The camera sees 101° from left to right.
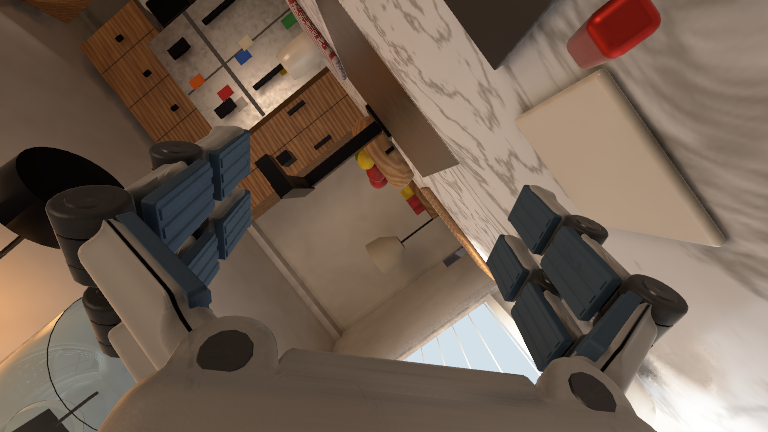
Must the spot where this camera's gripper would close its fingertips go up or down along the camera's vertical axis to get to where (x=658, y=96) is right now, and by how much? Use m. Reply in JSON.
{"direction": "up", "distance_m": 0.058}

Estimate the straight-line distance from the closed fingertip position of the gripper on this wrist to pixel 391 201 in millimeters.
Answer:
3742

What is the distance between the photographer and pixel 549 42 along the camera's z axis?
0.21 m

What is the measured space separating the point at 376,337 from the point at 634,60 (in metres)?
3.25

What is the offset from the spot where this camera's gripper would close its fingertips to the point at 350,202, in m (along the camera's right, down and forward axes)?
(-0.412, -0.161, 3.754)

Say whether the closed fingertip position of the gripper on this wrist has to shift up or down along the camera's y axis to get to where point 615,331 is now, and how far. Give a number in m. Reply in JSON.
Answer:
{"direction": "down", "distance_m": 0.032}

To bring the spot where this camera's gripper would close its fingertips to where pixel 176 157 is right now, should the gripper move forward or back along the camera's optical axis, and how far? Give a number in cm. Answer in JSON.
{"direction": "back", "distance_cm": 5.3}

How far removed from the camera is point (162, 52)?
3.03 m

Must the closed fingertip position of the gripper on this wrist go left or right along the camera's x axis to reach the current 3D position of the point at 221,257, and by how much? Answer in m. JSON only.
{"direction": "left", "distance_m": 0.066}

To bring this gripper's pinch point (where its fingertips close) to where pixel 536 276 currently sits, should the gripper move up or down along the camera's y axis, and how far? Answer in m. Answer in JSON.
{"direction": "down", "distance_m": 0.031}

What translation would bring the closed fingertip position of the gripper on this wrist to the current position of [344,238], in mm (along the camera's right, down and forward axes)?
(-491, 286, 3795)

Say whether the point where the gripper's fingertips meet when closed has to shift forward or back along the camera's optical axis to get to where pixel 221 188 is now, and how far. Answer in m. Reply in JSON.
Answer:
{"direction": "back", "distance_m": 0.036}

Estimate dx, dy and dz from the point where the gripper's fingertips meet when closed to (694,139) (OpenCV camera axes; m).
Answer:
(0.163, -0.035, 0.017)

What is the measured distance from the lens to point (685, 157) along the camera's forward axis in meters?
0.18

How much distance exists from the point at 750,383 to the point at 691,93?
284mm

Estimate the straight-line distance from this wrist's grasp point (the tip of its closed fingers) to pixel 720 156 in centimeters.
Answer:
17.2

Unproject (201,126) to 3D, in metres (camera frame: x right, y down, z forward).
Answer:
(-1.822, -0.894, 3.163)

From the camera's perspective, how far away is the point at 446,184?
100.8 centimetres

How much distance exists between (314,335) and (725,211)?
3774mm

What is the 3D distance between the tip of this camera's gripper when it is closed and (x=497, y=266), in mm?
64
